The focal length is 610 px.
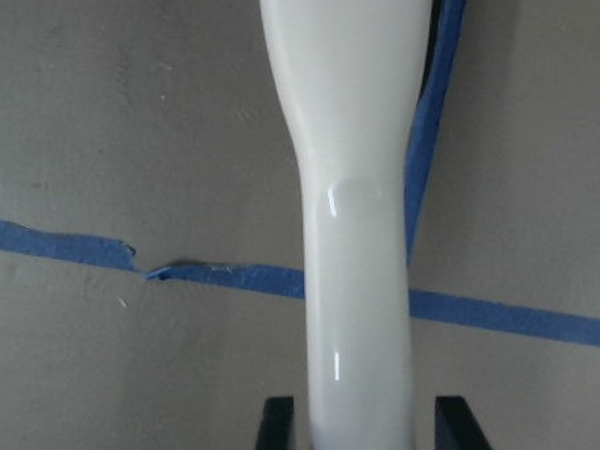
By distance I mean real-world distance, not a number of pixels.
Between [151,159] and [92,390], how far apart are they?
85 millimetres

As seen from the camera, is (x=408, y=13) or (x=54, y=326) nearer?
(x=408, y=13)

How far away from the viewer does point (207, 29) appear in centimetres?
18.2

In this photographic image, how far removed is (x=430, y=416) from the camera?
21.5 cm

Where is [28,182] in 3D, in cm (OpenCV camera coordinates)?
(-8.6, -1.4, 19.6)

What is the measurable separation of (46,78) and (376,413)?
0.138 m

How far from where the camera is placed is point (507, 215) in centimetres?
19.5

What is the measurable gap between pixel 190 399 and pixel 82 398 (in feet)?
0.123

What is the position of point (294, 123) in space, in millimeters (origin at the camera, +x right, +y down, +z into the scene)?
(-1, -23, 137)

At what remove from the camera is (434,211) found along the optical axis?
19.5 centimetres

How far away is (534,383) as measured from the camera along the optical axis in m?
0.211

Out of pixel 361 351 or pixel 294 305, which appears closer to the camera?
pixel 361 351

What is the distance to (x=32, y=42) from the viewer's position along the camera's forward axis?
0.185 meters

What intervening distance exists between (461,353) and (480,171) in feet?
0.209

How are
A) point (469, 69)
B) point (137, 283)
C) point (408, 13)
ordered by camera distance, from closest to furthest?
point (408, 13), point (469, 69), point (137, 283)

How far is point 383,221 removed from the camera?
0.133 metres

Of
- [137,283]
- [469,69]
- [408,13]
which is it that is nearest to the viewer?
[408,13]

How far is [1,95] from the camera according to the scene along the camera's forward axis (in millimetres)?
189

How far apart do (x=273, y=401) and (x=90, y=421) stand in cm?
9.7

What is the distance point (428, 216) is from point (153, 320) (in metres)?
0.098

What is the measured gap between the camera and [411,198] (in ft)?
0.637

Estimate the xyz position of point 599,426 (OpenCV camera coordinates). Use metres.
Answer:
(0.107, 0.072, 0.216)

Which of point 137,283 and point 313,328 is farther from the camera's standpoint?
point 137,283
